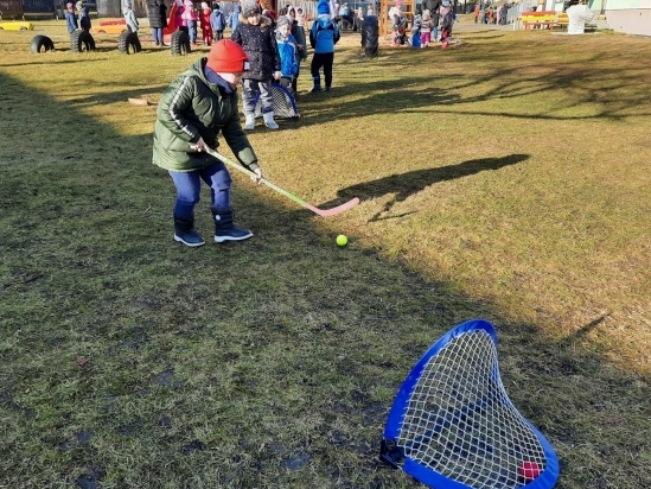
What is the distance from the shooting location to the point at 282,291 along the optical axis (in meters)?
3.99

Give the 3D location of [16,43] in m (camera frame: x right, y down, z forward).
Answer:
(-11.74, -7.63, 21.13)

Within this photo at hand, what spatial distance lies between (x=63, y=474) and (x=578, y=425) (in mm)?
2457

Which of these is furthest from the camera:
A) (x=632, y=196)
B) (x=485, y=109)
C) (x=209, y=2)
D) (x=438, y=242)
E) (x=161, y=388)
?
(x=209, y=2)

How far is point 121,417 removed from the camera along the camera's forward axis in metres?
2.79

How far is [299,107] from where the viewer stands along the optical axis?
10.6 meters

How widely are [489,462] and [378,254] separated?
2.30 m

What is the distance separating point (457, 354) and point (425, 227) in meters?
2.51

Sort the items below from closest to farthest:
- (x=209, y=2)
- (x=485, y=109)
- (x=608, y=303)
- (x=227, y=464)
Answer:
(x=227, y=464) < (x=608, y=303) < (x=485, y=109) < (x=209, y=2)

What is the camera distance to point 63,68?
14962 millimetres

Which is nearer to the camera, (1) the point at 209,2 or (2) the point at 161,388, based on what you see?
(2) the point at 161,388

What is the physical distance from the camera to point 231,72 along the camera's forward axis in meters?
4.14

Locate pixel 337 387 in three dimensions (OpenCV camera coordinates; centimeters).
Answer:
(7, 78, 301)

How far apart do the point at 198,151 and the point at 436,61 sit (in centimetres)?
1522

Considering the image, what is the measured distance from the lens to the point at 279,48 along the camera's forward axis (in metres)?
10.2

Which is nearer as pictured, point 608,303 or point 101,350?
point 101,350

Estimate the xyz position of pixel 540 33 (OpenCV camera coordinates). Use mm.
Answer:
(10482, -10274, 26659)

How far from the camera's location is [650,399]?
9.62 feet

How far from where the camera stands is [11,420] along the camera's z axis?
8.98 feet

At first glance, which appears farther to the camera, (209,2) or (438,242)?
(209,2)

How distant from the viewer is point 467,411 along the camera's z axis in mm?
2738

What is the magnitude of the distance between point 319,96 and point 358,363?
367 inches

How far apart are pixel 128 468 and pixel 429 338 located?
186 centimetres
